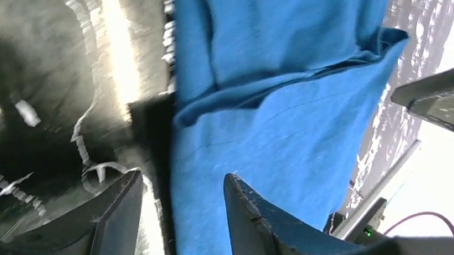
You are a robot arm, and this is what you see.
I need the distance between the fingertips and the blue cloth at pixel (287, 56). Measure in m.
0.099 meters
